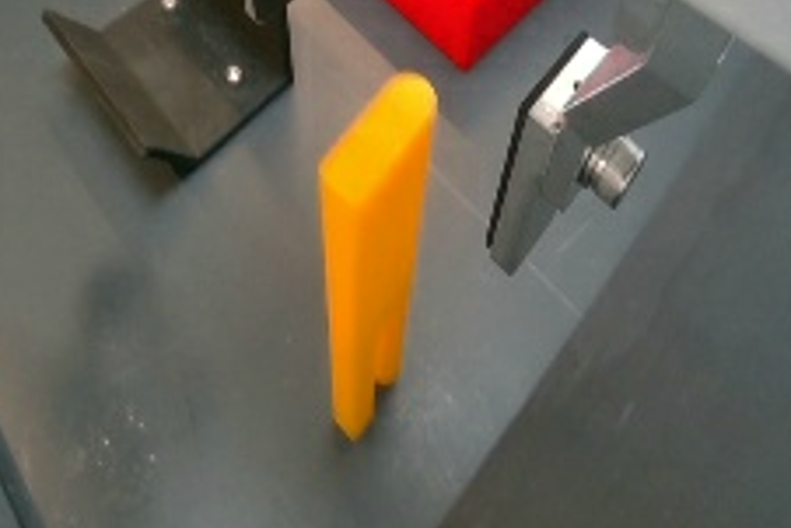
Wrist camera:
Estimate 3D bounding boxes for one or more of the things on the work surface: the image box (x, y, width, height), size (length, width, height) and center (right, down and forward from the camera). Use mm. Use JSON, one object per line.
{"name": "yellow plastic block", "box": [318, 73, 120, 368], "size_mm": [40, 16, 151], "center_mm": [-9, 7, 213]}

